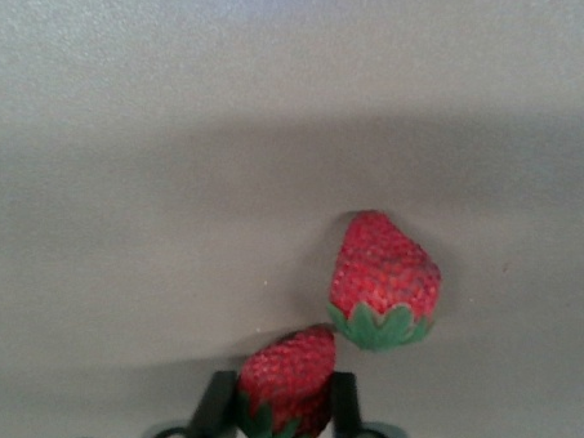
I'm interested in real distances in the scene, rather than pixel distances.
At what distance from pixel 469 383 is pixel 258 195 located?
3.80 inches

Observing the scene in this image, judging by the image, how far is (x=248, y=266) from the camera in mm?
157

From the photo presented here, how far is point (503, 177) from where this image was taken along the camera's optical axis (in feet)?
0.484

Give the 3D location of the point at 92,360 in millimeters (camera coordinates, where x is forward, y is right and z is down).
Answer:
(167, -66, 46)

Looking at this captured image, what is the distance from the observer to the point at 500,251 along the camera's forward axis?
0.154m

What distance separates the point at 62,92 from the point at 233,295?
77 millimetres

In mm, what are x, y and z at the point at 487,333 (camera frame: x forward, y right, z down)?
(162, 65, 38)

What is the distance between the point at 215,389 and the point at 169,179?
0.206 ft

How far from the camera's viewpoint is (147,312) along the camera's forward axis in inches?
6.37

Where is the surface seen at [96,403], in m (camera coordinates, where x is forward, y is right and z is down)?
(0.171, -0.066, 0.063)

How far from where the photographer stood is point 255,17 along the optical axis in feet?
0.448

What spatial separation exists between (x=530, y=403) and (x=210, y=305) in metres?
0.116

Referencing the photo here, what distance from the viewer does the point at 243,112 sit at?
144 mm

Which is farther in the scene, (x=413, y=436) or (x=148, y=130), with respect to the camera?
(x=413, y=436)

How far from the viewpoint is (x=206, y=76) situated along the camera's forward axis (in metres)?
0.141

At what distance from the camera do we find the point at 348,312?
13.5 cm

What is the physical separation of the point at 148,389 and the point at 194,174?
0.076 m

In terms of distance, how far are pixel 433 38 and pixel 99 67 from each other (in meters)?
0.093

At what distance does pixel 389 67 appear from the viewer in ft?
0.458

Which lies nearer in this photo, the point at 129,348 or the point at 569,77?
the point at 569,77
